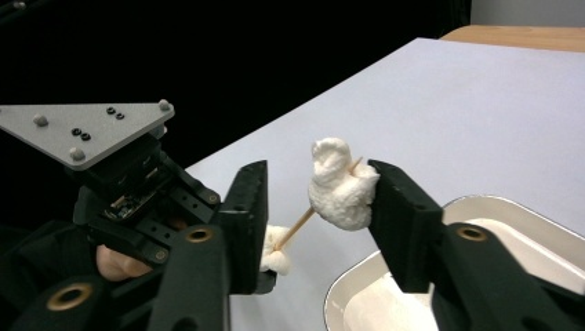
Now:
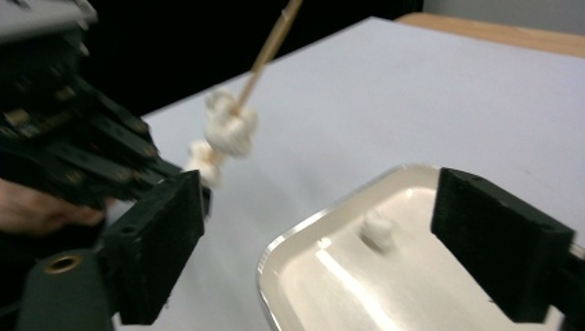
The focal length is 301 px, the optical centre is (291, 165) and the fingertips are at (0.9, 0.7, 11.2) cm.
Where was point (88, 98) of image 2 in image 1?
[170, 173]
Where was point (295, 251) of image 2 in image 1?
[358, 287]
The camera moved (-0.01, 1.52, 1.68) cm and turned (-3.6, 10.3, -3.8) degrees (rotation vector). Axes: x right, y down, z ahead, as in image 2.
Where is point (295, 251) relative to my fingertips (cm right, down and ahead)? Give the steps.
In image 1: (358, 287)
Lens distortion: small, but the shift is too small to rely on once the turn is undone
Depth ~ 20.2 cm
Right of the camera = (x - centre x) * depth / focal length = (295 - 291) * 20.2 / 301 = 0.3 cm
Down from the camera = (y - centre y) * depth / focal length = (251 - 165) * 20.2 / 301 = 5.8 cm
From the fingertips = (right, down, depth) - fingertips = (0.3, 5.8, 20.2) - (0.9, 0.7, 11.2) = (-0.6, 5.1, 9.0) cm
Between the fingers? no
